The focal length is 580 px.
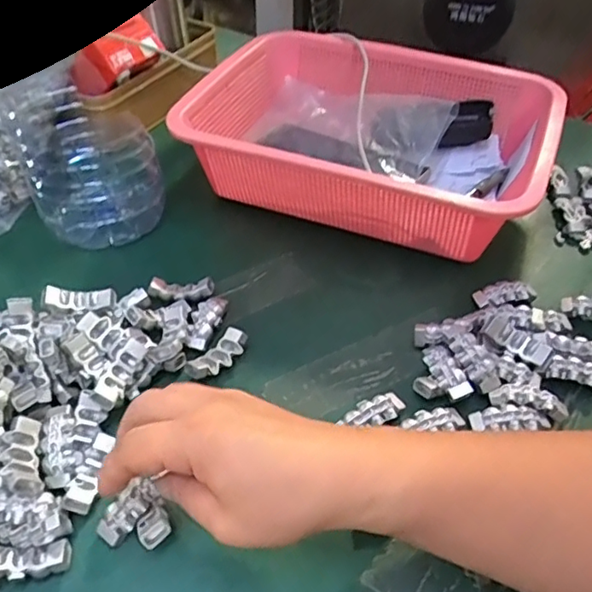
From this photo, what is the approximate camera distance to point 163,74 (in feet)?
1.975

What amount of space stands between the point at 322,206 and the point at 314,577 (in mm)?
284

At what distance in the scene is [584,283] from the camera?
462mm

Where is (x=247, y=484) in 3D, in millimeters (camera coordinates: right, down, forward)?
(-21, 81, 251)

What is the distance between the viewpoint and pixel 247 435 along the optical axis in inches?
10.11

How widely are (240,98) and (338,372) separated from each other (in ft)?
0.997

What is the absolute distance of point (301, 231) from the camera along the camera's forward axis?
1.651ft

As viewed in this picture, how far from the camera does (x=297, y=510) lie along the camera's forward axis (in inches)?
9.95

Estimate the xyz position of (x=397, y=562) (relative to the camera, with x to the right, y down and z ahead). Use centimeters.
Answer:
(5.4, 14.3, 31.0)

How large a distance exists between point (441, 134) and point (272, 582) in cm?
38.1

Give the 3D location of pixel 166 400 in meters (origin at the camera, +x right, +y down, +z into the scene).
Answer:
(-0.064, 0.052, 0.290)

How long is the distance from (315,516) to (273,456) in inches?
1.27

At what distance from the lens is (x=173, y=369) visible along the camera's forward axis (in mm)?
395

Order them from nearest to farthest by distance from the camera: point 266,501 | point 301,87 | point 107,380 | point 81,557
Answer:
1. point 266,501
2. point 81,557
3. point 107,380
4. point 301,87

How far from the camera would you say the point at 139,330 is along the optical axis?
408mm

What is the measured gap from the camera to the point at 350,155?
0.503 meters

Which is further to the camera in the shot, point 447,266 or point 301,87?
point 301,87

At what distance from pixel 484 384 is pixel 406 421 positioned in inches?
2.37

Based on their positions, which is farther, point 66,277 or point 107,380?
point 66,277

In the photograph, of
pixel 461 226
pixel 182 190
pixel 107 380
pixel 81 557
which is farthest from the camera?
pixel 182 190

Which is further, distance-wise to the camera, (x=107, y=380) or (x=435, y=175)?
(x=435, y=175)

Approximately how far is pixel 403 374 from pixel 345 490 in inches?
6.05

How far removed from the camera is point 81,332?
1.259 feet
